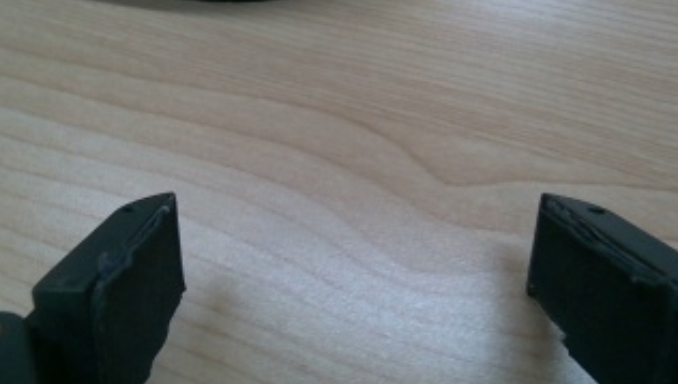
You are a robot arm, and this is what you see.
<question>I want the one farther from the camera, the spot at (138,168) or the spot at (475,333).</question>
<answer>The spot at (138,168)</answer>
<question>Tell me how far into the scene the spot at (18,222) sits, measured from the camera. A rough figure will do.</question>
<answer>About 12 cm</answer>
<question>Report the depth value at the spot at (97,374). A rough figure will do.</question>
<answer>About 6 cm</answer>
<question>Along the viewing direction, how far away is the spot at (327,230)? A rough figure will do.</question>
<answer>About 12 cm</answer>
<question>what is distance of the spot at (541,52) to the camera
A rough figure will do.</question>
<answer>About 14 cm</answer>
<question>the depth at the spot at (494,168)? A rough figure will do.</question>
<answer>About 12 cm</answer>
